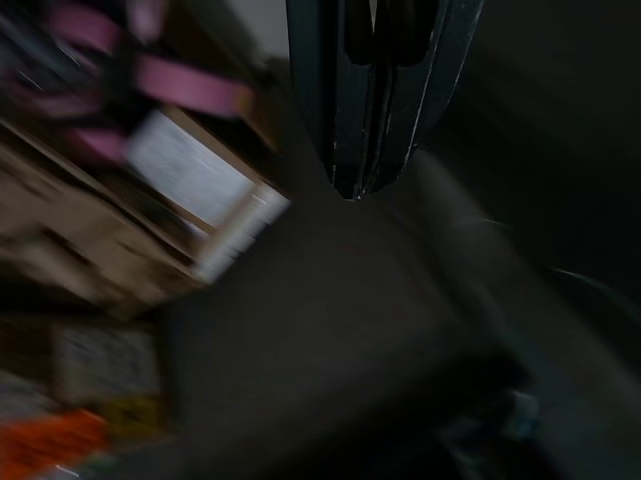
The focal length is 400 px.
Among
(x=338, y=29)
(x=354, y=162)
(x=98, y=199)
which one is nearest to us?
(x=338, y=29)

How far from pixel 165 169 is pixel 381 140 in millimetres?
587

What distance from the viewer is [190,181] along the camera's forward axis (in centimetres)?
62.2

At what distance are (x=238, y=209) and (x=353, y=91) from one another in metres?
0.593

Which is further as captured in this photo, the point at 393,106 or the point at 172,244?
the point at 172,244

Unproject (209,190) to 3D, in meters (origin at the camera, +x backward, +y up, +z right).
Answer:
(-0.635, 0.091, -0.178)

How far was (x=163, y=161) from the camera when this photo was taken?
599 mm

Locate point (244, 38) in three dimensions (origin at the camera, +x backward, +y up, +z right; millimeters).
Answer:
(-856, 456, -166)

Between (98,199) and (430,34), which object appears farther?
(98,199)

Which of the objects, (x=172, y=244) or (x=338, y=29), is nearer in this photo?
(x=338, y=29)

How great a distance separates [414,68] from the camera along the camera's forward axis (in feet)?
0.228

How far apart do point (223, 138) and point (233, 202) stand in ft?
0.335

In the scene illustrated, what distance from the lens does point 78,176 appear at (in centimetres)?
48.3

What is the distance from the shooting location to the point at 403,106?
0.250ft

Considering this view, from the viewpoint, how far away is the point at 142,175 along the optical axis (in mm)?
603

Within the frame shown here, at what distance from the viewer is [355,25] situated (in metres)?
0.064

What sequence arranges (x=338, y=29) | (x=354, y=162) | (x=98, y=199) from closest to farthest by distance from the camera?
(x=338, y=29) → (x=354, y=162) → (x=98, y=199)

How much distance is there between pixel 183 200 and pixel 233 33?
1.412 ft

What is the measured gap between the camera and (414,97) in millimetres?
74

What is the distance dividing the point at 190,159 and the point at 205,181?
41mm

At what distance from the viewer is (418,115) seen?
78mm

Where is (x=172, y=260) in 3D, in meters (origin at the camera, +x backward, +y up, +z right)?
(-0.615, -0.021, -0.231)

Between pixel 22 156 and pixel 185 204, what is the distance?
0.234 m
